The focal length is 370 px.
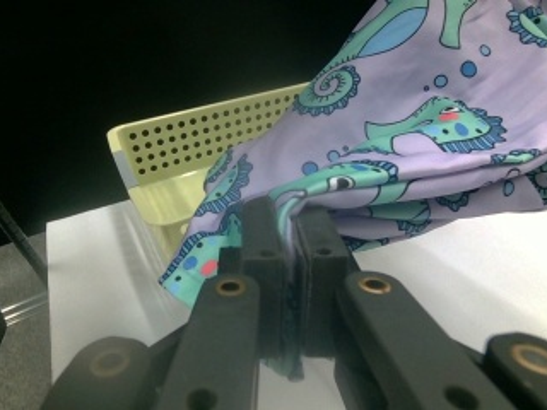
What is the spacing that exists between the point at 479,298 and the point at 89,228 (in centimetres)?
38.0

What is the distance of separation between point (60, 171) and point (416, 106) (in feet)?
4.084

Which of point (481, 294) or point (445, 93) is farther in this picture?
point (481, 294)

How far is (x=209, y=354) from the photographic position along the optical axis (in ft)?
0.178

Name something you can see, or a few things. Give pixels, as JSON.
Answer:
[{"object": "fabric", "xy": [431, 128]}]

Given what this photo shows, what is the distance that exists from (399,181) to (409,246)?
272mm

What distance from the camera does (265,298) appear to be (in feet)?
0.262

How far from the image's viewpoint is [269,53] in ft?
4.058

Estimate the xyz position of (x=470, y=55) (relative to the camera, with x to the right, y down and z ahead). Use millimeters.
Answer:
(73, -55, 142)

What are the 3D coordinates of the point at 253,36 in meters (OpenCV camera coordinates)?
(-0.065, -0.538, 1.181)

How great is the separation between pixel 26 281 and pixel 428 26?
1.509m

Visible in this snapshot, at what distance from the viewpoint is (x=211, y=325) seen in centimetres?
6.1

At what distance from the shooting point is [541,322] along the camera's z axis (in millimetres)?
290

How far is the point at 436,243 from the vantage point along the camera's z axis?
1.192ft

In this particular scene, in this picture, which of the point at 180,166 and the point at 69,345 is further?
the point at 180,166

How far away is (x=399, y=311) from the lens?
65 millimetres

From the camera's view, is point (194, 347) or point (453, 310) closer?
point (194, 347)

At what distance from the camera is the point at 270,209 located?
0.103 metres
